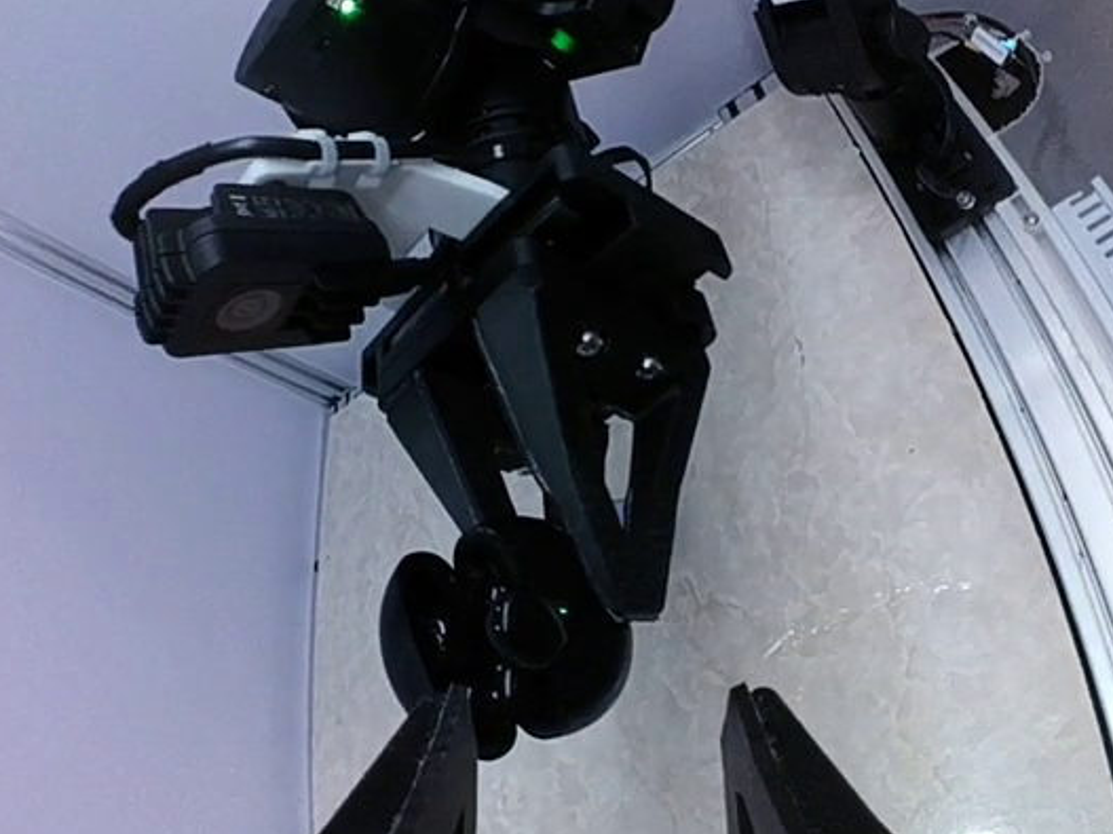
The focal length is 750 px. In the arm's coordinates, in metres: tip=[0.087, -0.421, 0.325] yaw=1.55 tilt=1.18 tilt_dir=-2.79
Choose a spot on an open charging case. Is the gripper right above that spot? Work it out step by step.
Open charging case: pixel (499, 666)
Where the gripper would land: (1032, 715)
Gap right in the picture ≈ -0.045 m
Gap up in the picture ≈ 0.016 m
Picture right, in the arm's axes = (cos(yaw), sin(yaw)) = (cos(1.55), sin(1.55)) = (0.021, 1.000)
Picture up, in the arm's axes = (-sin(yaw), cos(yaw)) = (-1.000, 0.021)
Move = gap right × picture right + gap up × picture up = -0.045 × (0.021, 1.000) + 0.016 × (-1.000, 0.021) = (-0.017, -0.045) m
Goal = tip + move = (0.087, -0.421) + (-0.017, -0.045) = (0.070, -0.466) m
Length of the move = √((-0.017)² + (-0.045)²) = 0.048 m
Lined up (within 0.02 m)? 0.048 ≥ 0.02, so no
